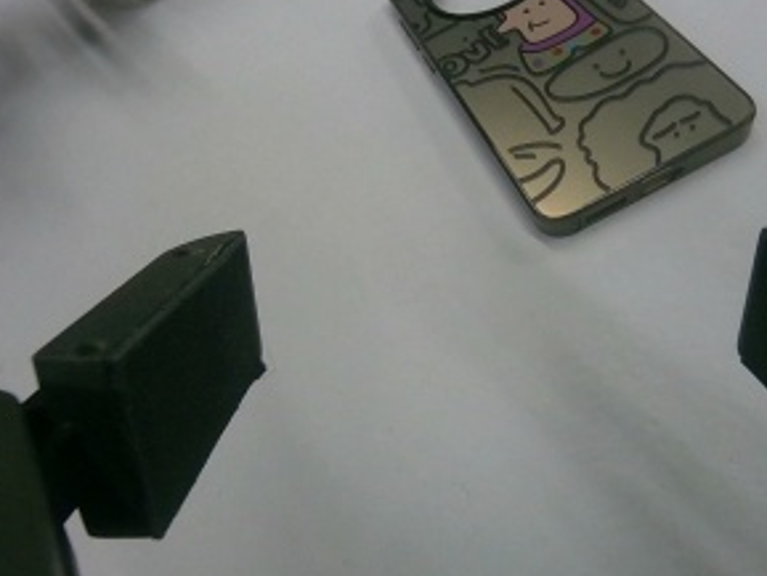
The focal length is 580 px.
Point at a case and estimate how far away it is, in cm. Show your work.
Pixel: (569, 80)
Opposite edges: (473, 124), (647, 6)
Apparent size = √((647 − 473)² + (124 − 6)²) = 210 px
Real size ≈ 7.8 cm
Distance = focal length × real size / apparent size = 580 × 7.8 / 210 = 21.5 cm
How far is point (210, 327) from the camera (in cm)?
8.4
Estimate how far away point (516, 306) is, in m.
0.176
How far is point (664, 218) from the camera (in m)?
0.177
